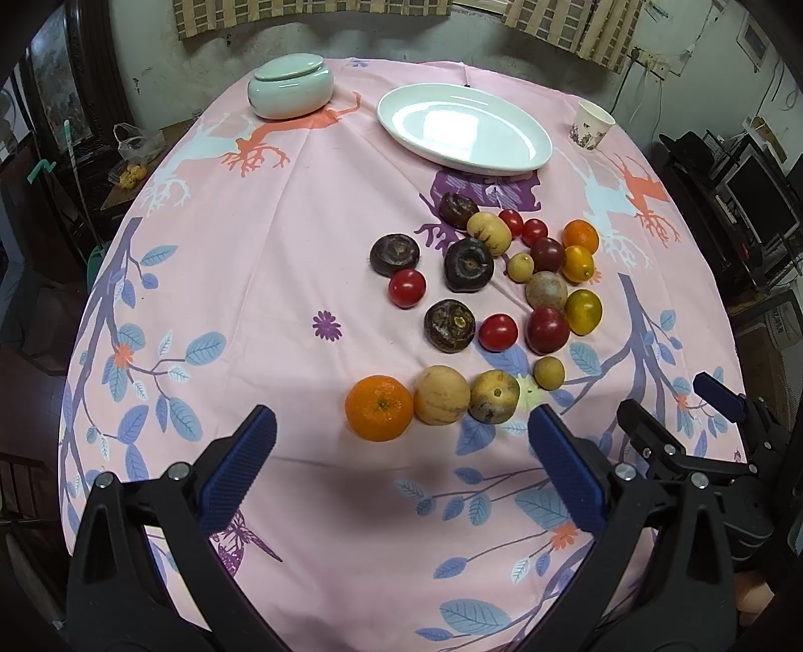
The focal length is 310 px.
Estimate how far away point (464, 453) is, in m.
0.213
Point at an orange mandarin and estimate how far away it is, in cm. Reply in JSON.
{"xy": [379, 408], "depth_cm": 19.2}
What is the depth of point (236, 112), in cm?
37.6
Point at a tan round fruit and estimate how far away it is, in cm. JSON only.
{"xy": [442, 395], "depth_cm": 19.8}
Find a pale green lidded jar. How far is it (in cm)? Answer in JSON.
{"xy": [290, 87], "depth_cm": 32.6}
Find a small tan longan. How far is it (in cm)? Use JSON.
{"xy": [549, 372], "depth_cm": 23.0}
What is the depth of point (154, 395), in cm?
20.1
